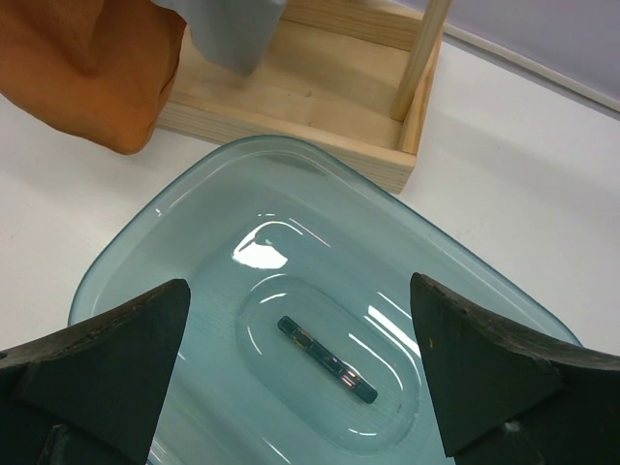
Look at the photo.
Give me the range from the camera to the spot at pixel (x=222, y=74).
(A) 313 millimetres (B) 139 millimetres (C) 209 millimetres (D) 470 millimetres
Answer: (D)
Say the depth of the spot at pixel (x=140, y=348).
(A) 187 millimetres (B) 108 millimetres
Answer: (B)
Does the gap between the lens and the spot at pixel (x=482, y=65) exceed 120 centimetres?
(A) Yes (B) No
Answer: (B)
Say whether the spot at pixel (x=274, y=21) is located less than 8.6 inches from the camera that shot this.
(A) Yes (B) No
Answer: (B)
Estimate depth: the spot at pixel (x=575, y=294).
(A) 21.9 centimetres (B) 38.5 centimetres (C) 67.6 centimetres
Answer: (B)
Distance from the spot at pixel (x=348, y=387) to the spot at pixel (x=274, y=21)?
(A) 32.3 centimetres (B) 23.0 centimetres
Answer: (A)
